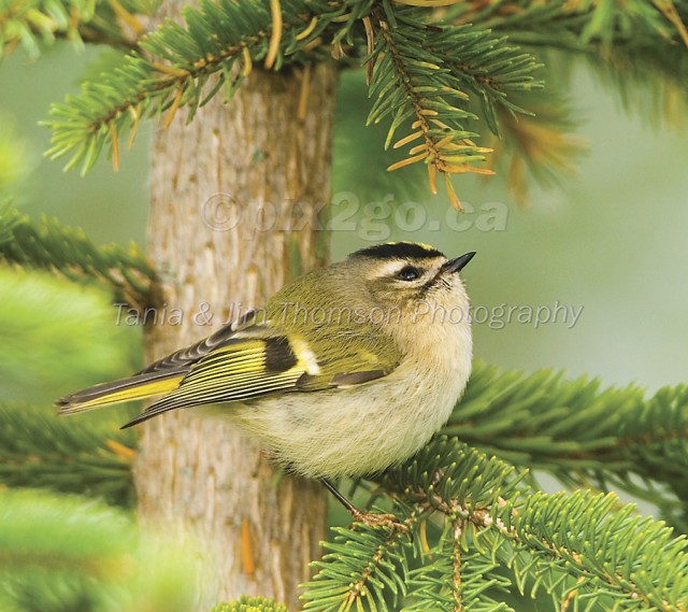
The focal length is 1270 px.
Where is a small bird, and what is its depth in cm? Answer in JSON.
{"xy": [328, 365], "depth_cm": 25.7}
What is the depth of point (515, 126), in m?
0.287
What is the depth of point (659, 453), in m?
0.229
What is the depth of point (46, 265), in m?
0.234
